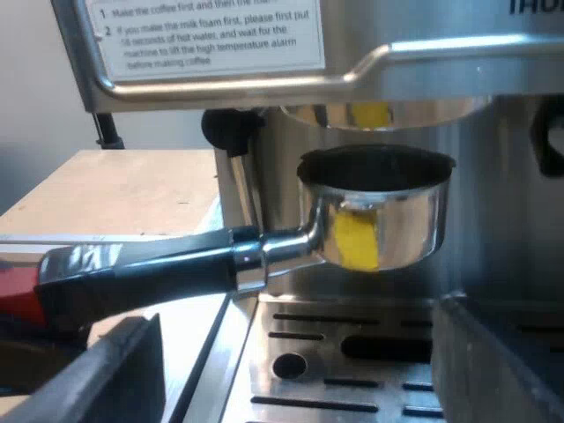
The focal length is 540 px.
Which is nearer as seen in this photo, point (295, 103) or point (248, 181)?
point (295, 103)

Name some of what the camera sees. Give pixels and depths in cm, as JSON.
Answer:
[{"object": "espresso machine", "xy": [441, 53], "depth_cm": 15.2}, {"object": "metal holder", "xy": [374, 220], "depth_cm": 19.7}]

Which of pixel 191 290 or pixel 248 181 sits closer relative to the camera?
pixel 191 290

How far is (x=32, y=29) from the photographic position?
50.44 inches

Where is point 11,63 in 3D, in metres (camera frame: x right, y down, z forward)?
(-0.684, -0.388, 1.336)

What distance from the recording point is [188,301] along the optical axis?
0.369m

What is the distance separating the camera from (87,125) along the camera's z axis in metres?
1.385

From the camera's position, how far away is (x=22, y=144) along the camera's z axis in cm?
144.9

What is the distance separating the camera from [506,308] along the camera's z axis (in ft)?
1.056

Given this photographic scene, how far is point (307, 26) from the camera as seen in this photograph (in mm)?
154

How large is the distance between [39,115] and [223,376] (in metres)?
1.298

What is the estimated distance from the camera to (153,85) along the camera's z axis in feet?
0.562

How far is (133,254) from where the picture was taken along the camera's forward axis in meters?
0.207

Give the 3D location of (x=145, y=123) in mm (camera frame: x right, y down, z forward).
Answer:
(-322, -218, 1208)

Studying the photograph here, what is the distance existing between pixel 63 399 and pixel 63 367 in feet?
0.446

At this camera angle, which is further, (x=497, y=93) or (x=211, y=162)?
(x=211, y=162)

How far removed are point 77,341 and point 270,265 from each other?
7.7cm

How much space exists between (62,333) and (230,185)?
14.2 cm
